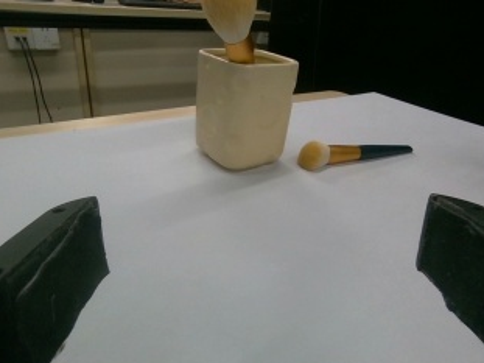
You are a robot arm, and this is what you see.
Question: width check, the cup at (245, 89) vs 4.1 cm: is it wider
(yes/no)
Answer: Yes.

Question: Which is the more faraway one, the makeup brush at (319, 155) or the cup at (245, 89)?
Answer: The makeup brush.

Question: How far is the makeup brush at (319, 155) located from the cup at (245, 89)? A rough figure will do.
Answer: 12 cm.

